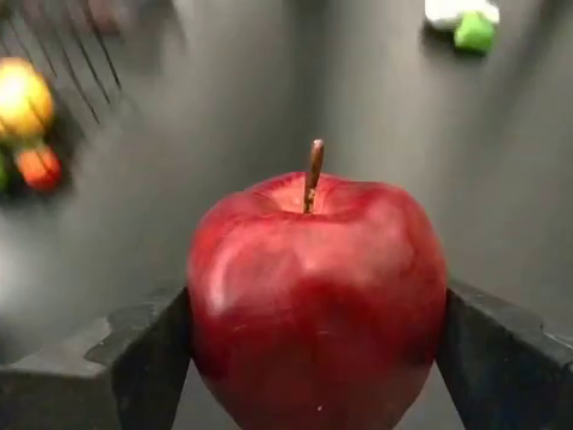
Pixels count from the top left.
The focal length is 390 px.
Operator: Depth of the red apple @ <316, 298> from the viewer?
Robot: 2.9 inches or so.
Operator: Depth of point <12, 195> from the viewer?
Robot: 14.7 inches or so.
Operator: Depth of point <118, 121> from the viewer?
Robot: 16.1 inches or so.
